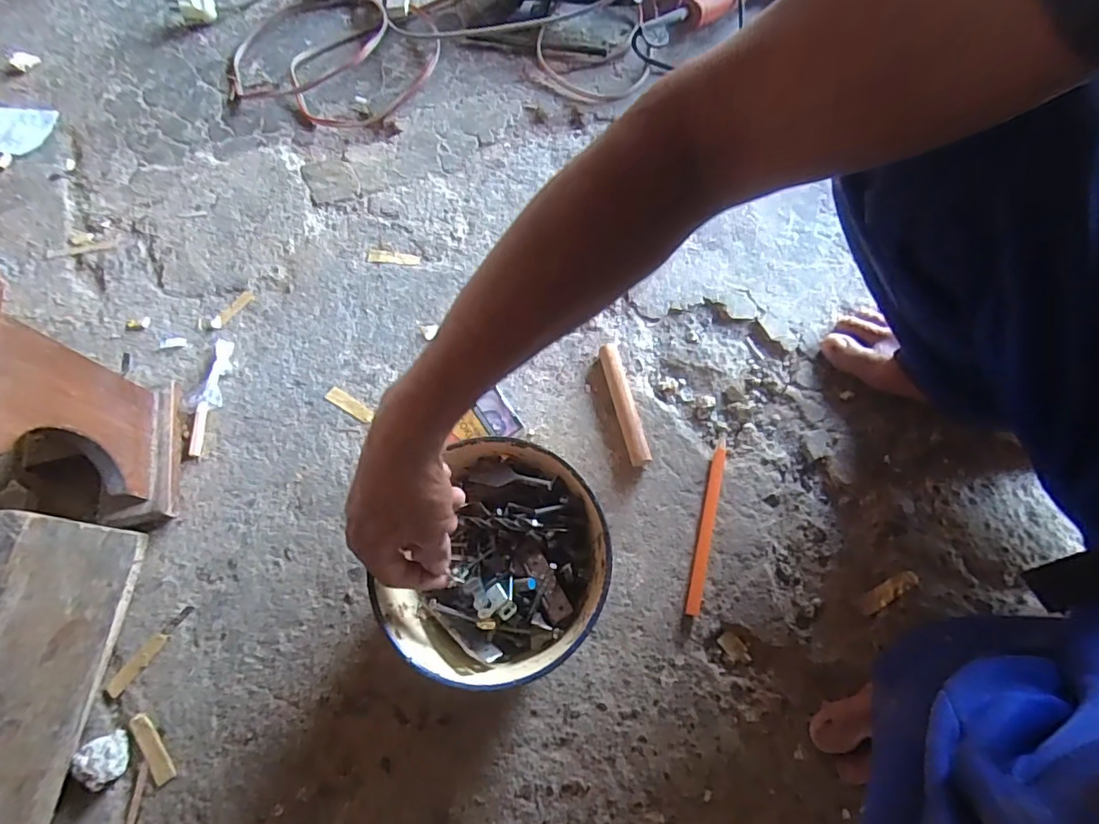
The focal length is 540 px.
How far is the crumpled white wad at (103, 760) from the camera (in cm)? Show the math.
Edges: (72, 777), (128, 738)
True size across the view ≈ 5.6 cm
Apparent size = sqrt((128 - 72)^2 + (777 - 738)^2) = 68 px
Distance = focal length * true size / apparent size = 540 * 5.6 / 68 = 44.5 cm
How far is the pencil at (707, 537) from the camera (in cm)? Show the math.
Edges: (721, 440), (691, 617)
True size across the view ≈ 16.7 cm
Apparent size = sqrt((721 - 691)^2 + (617 - 440)^2) = 180 px
Distance = focal length * true size / apparent size = 540 * 16.7 / 180 = 50.1 cm
